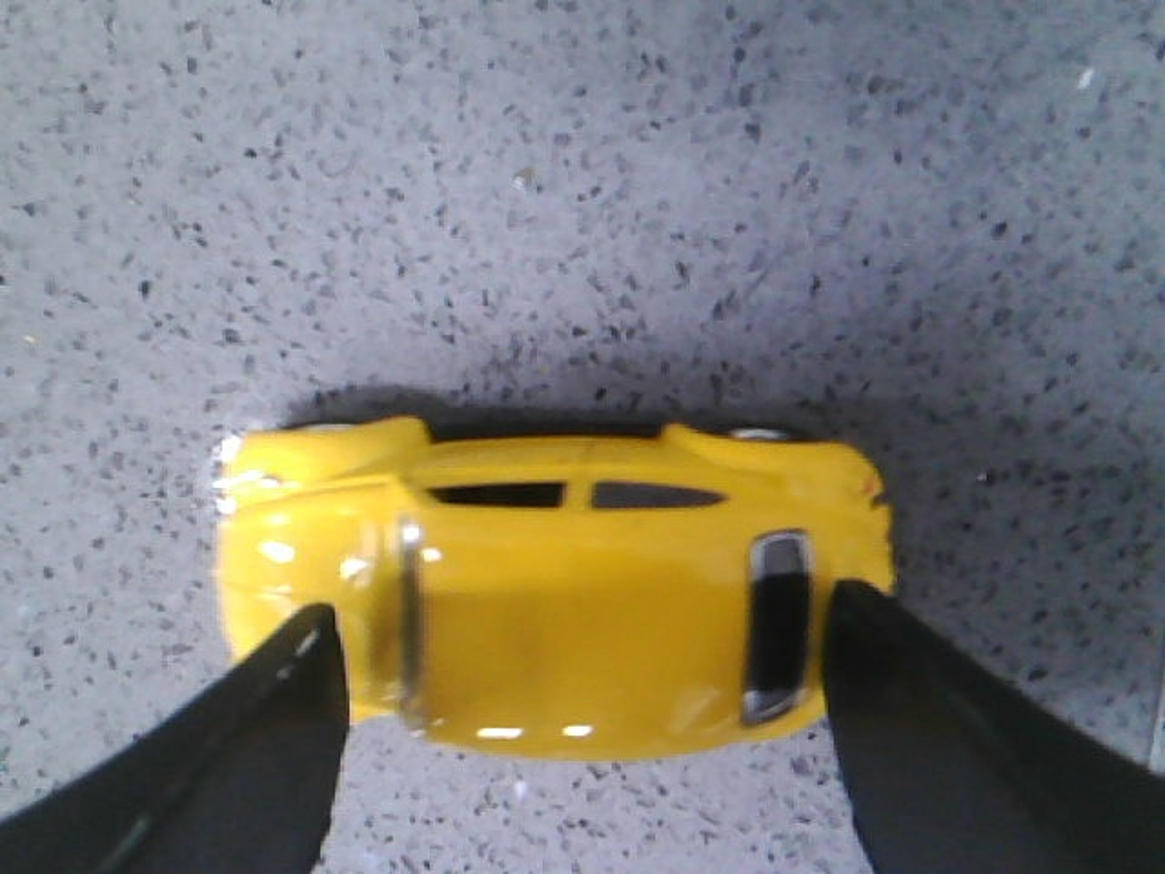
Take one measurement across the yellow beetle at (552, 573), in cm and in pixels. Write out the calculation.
Actual span ≈ 4.3 cm
Edge pixels: (548, 755), (556, 437)
Apparent span = sqrt((556 - 548)^2 + (755 - 437)^2) = 318 px
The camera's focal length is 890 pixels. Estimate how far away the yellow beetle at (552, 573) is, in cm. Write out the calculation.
Distance = focal length * actual span / apparent span = 890 * 4.3 / 318 = 12.0 cm
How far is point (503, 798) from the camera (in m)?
0.162
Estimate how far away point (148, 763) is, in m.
0.078
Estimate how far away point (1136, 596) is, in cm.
14.8
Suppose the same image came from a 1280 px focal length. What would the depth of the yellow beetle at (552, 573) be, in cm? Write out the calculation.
Distance = focal length * actual span / apparent span = 1280 * 4.3 / 318 = 17.3 cm
